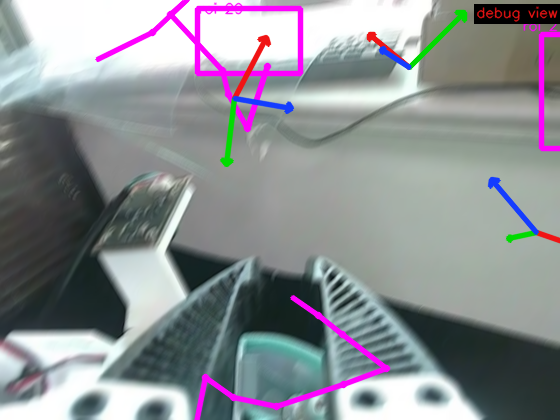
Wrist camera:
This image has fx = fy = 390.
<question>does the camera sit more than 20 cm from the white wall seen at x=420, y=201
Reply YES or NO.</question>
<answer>YES</answer>
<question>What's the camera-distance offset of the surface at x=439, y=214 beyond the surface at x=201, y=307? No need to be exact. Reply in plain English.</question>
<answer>Approximately 29 cm.</answer>
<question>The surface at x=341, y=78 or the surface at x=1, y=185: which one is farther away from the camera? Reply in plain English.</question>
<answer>The surface at x=1, y=185 lies farther out.</answer>
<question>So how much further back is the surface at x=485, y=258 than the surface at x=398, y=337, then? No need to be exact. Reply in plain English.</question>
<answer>The surface at x=485, y=258 is farther by 30 cm.</answer>
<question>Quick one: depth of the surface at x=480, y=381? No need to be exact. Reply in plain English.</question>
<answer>It's roughly 40 cm from the lens.</answer>
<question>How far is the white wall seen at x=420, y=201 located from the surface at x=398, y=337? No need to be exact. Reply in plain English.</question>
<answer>About 32 cm, straight-line.</answer>
